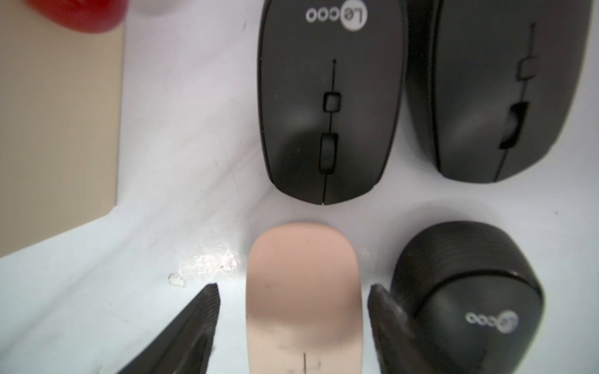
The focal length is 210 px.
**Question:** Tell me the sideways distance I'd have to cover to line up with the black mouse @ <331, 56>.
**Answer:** 1.3 centimeters to the right

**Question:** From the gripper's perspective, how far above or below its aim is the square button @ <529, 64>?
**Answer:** 8.9 centimeters up

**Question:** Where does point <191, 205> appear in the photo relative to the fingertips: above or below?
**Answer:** Above

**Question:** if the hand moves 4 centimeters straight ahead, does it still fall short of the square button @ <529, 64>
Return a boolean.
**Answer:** False

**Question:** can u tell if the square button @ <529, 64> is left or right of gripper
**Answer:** Right

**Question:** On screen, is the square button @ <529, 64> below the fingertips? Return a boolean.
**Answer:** False

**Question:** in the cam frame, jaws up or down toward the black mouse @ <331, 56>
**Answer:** Up

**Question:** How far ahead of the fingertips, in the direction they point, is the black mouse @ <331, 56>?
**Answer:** 2.4 centimeters

